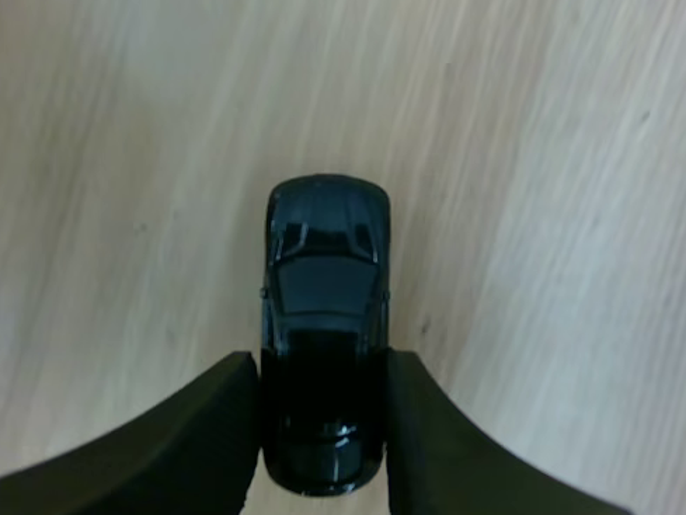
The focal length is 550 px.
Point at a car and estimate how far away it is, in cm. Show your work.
Position in the image: (326, 291)
Edge pixels: (321, 494), (328, 174)
Size in pixels = √((328 − 321)² + (494 − 174)²) = 320 px
Physical size ≈ 6.6 cm
Distance = focal length × physical size / size in pixels = 550 × 6.6 / 320 = 11.3 cm
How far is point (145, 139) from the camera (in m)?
0.137
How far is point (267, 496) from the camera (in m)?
0.140
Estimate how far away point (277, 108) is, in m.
0.138
